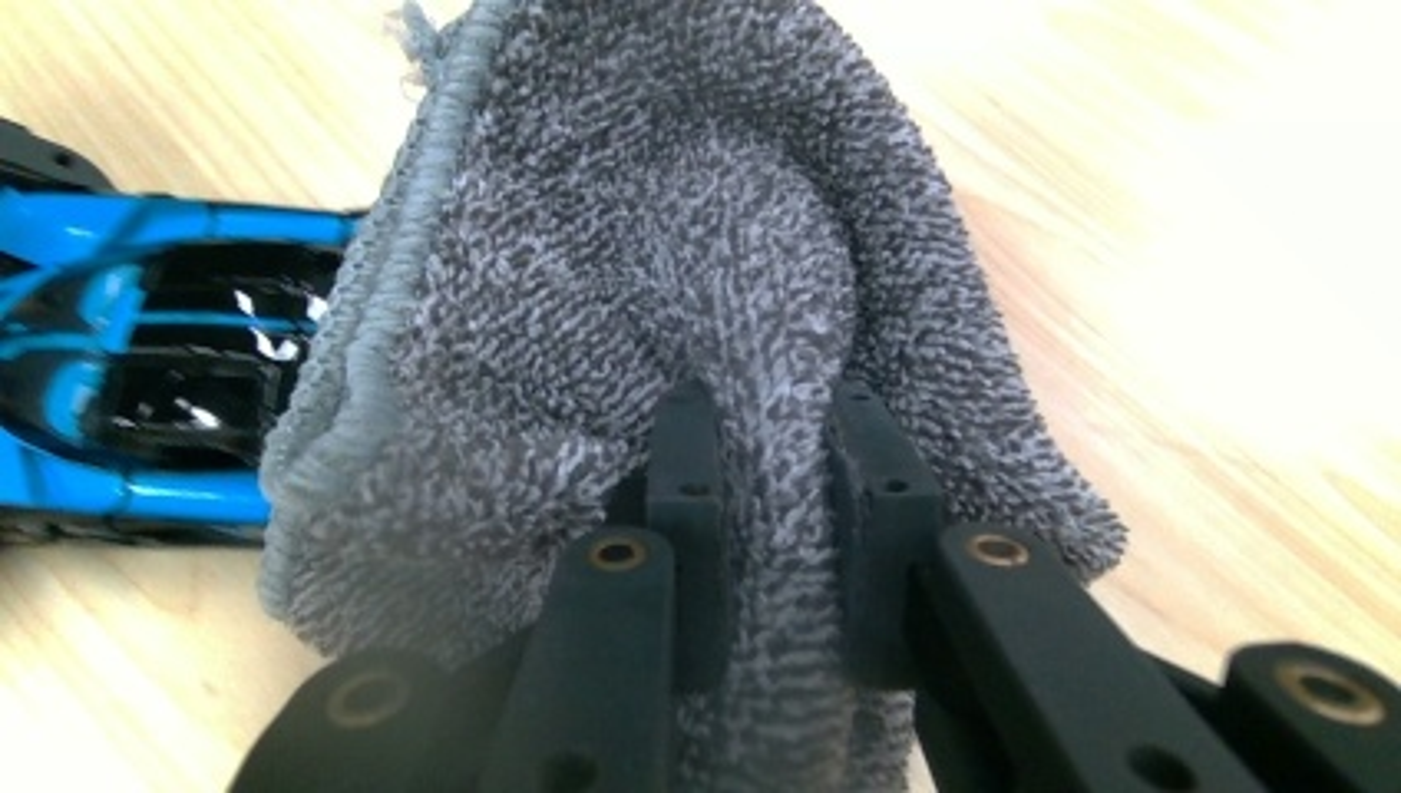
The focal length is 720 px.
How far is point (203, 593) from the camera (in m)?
0.136
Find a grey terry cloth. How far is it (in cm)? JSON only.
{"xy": [662, 216], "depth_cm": 9.6}
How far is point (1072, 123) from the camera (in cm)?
18.6
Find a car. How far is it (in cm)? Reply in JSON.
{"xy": [163, 289], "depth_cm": 12.8}
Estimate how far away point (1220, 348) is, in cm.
16.5
